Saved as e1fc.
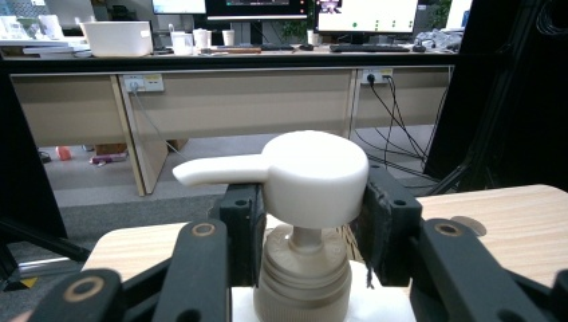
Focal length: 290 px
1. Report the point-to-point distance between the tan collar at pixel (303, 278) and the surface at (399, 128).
1.83 m.
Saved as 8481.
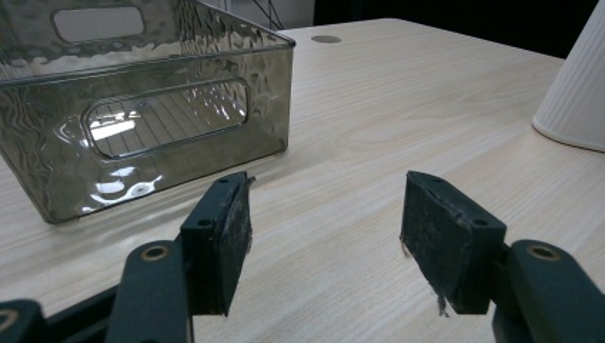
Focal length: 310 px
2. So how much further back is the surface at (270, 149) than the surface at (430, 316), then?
0.08 m.
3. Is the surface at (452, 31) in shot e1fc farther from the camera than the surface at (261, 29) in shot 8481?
Yes.
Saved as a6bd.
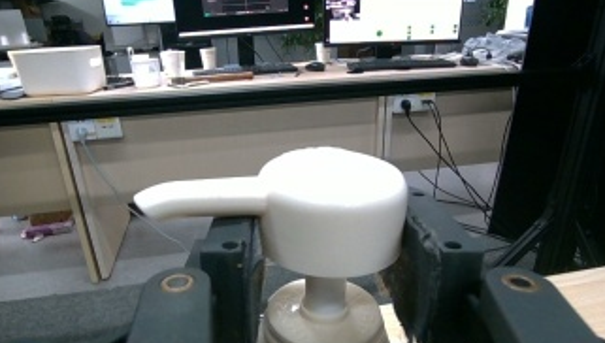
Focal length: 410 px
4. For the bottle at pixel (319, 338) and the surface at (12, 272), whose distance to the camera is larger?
The surface at (12, 272).
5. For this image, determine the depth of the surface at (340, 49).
1.82 m.
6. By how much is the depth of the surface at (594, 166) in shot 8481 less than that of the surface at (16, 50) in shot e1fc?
1.02 m.
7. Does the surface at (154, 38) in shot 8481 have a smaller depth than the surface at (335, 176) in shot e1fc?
No.
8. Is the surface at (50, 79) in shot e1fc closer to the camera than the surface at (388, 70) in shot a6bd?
Yes.
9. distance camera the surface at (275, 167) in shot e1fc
0.09 m.
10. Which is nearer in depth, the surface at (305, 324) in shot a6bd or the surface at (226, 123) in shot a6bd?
The surface at (305, 324) in shot a6bd.
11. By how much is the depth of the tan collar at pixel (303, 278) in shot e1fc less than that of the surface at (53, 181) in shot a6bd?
1.28 m.
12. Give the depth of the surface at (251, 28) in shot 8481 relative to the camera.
0.22 m.
